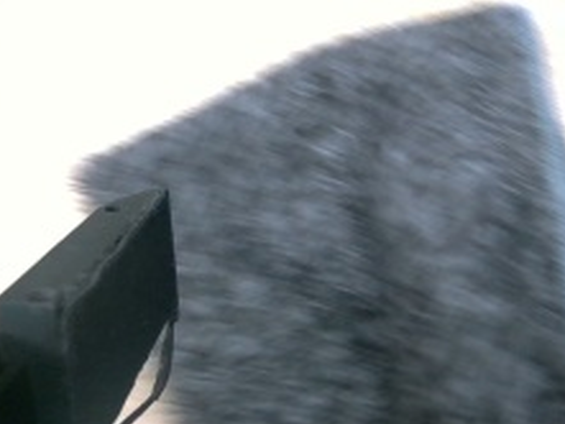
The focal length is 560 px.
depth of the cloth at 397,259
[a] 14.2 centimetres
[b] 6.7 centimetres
a
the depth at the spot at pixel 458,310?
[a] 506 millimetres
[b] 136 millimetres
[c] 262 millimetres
b
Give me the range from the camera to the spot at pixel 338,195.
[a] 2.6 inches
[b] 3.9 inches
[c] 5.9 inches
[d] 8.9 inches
c
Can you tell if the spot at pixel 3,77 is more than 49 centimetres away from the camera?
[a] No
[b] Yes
a
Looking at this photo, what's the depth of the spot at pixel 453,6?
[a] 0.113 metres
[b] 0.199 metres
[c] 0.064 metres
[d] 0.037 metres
b
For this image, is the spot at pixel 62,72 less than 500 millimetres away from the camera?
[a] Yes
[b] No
a
